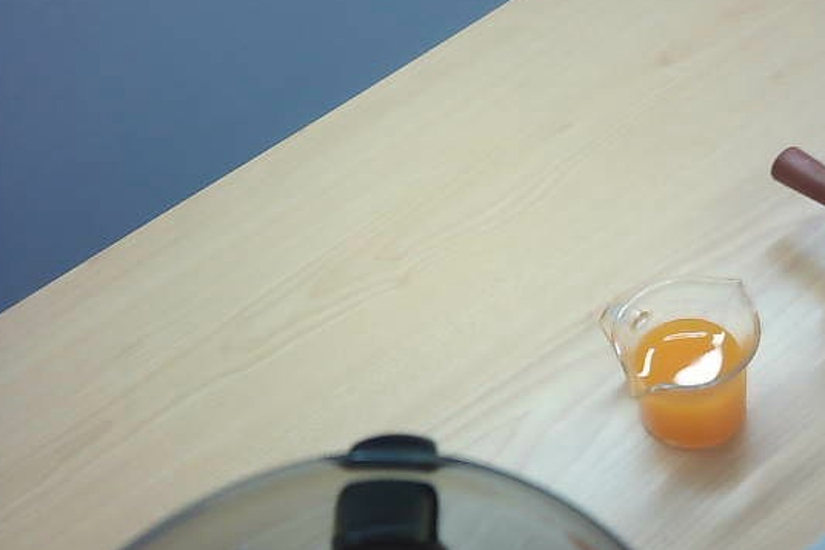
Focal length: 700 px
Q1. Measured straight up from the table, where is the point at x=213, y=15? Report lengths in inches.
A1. 4.4in.

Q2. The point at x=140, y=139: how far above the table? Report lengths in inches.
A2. 2.4in.

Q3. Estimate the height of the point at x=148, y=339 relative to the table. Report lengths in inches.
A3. 0.0in.

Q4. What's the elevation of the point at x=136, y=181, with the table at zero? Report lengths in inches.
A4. 1.3in.

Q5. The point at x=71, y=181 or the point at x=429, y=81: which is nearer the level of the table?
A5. The point at x=429, y=81.

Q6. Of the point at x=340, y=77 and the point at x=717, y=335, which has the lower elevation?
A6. The point at x=340, y=77.

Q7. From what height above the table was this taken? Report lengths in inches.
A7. 12.1in.

